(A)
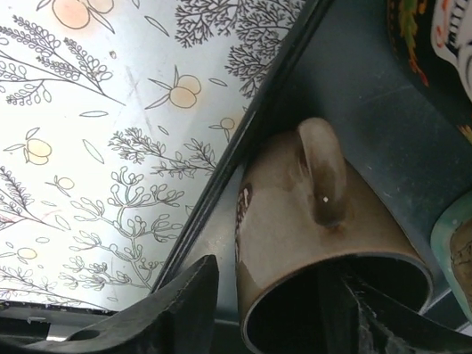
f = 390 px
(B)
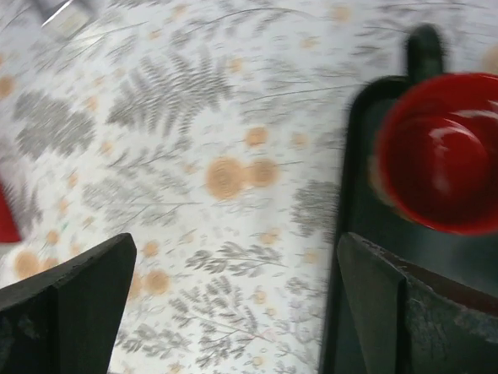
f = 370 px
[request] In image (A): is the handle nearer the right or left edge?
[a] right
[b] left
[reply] a
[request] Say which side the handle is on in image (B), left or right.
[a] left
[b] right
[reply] b
